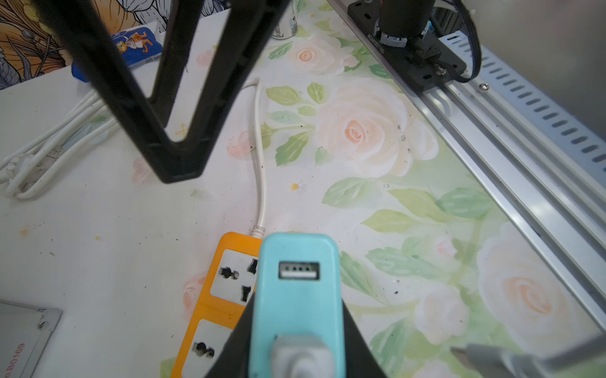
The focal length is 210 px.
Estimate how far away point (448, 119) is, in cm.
24.7
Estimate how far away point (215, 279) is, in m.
0.172
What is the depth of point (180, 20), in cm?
10.8
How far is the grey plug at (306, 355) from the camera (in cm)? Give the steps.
Real size ~ 1.6 cm
Edges: (270, 355), (333, 355)
Size in the image = 333 - 270 = 63 px
Distance = focal length * real size / size in the image = 210 * 1.6 / 63 = 5.3 cm
